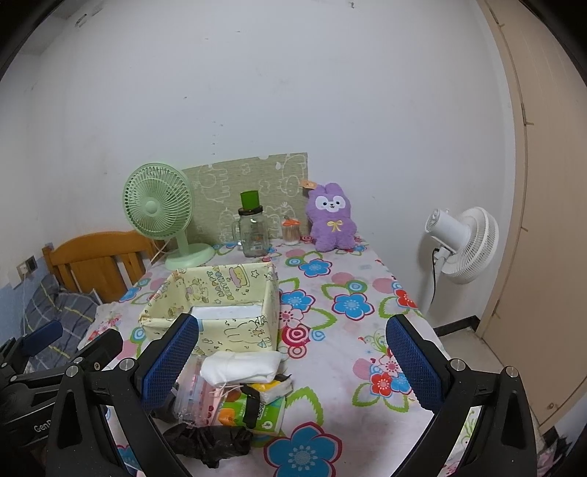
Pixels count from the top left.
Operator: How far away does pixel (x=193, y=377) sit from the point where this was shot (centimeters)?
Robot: 24.7 centimeters.
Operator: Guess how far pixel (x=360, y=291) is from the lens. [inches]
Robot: 17.9 inches.
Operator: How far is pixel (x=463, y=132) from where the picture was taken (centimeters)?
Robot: 63.3 centimeters.
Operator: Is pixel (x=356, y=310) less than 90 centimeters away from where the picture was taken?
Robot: Yes.
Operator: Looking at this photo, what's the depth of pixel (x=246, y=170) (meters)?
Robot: 0.697 meters.
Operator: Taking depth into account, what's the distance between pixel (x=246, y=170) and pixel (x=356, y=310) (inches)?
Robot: 21.6 inches.
